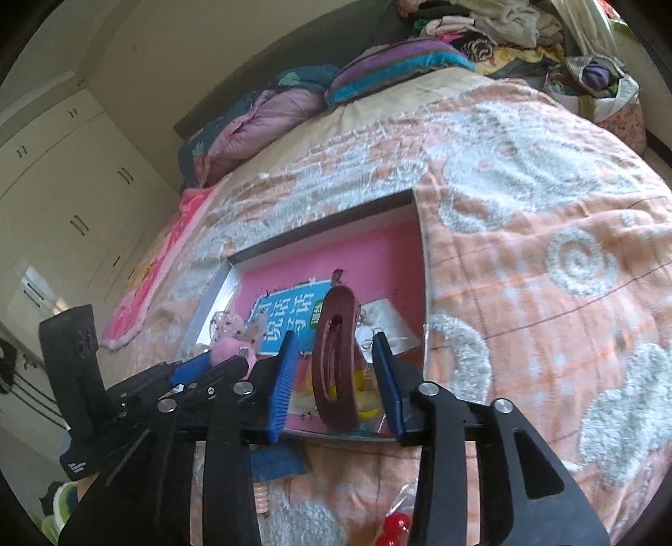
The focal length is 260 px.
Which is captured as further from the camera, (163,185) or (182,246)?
(163,185)

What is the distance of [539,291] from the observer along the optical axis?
14.5 cm

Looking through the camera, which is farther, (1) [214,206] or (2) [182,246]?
(1) [214,206]

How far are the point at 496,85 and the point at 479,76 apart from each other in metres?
0.250

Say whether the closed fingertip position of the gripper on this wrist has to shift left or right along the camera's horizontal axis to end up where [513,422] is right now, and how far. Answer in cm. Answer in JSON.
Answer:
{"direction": "right", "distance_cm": 5.1}

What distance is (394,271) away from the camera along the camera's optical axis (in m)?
0.236

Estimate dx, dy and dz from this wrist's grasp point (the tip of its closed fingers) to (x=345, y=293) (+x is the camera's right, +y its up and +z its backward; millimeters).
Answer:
(7, 23, -67)

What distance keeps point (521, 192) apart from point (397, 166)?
7.96 inches

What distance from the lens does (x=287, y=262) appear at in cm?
34.2

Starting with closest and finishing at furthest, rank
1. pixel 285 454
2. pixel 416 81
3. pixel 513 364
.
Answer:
pixel 513 364 → pixel 285 454 → pixel 416 81

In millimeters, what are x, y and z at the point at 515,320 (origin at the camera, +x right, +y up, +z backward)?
(127, -32, -145)

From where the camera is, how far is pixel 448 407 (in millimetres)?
63

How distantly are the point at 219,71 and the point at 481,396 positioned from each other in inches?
100.22

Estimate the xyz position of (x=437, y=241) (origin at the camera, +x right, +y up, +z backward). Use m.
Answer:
(0.098, 0.032, -0.231)

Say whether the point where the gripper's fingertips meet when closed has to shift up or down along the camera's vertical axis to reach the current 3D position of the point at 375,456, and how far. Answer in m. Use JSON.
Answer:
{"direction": "down", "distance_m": 0.087}

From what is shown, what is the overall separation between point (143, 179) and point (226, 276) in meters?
2.815

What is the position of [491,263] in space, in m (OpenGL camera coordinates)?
(0.128, 0.009, -0.182)

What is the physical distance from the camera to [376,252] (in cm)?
26.5

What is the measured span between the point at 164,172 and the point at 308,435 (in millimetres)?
3133

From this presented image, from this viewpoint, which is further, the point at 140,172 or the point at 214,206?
the point at 140,172

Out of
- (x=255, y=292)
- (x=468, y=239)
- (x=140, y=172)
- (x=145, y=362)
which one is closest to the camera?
(x=468, y=239)

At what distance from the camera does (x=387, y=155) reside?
1.343 ft

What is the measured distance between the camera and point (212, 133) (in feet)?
3.574

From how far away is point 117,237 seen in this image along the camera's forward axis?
71.43 inches

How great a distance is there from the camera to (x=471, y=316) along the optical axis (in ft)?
0.552

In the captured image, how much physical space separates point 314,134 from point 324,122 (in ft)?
0.380

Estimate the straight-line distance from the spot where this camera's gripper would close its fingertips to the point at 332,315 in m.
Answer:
0.060
